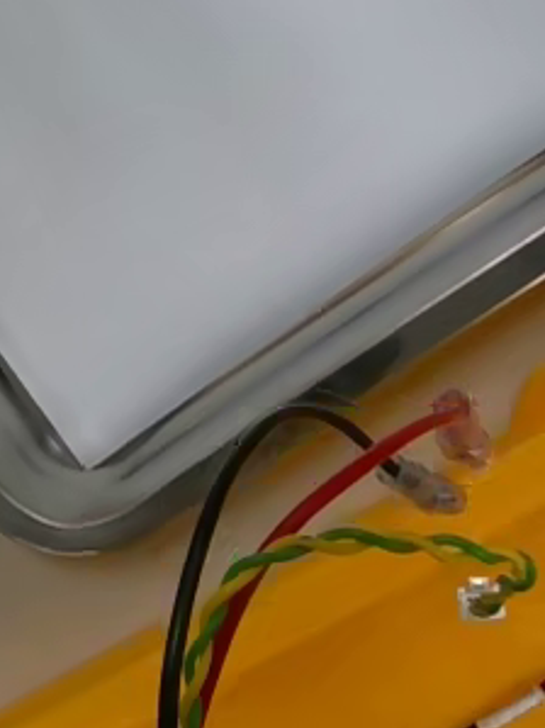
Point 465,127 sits 0.272 meters from the camera.
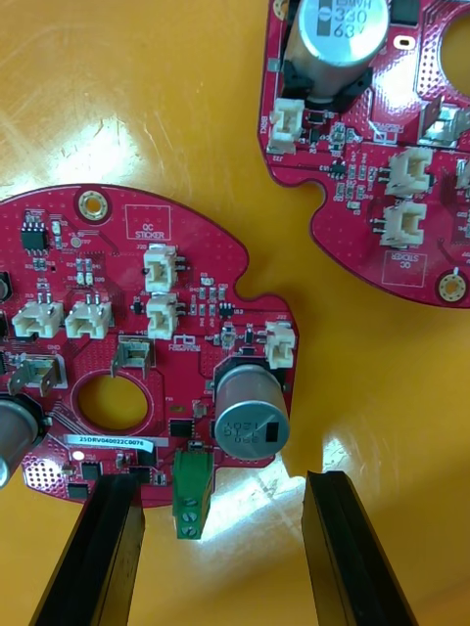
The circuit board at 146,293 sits 0.087 meters from the camera.
